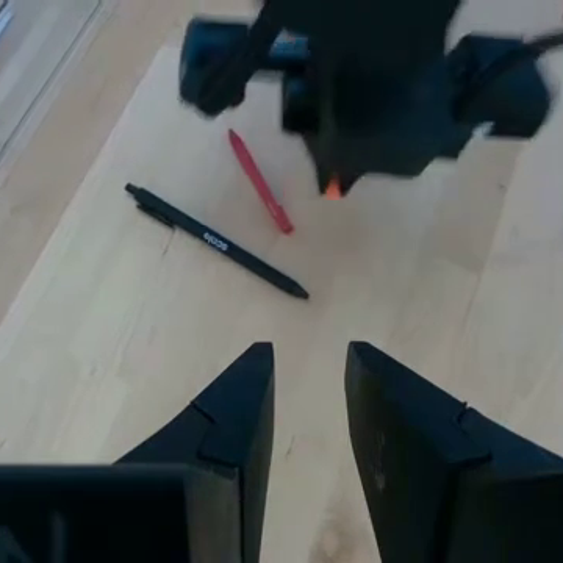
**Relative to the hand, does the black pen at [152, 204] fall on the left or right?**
left

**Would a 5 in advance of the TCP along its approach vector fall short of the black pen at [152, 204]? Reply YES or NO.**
YES

